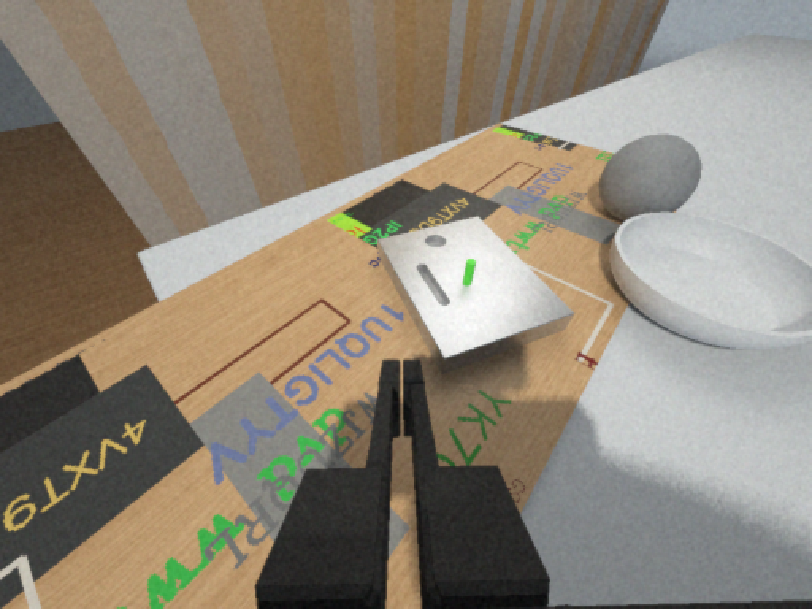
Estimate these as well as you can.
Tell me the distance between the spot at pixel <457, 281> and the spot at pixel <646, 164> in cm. 18
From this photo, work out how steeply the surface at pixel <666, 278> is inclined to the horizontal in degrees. 0
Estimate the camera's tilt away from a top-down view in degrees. 43
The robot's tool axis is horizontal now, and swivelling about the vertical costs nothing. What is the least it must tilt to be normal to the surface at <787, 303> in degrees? 35
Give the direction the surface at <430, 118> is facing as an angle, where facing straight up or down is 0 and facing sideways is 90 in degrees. 90
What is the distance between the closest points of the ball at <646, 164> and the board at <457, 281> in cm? 11
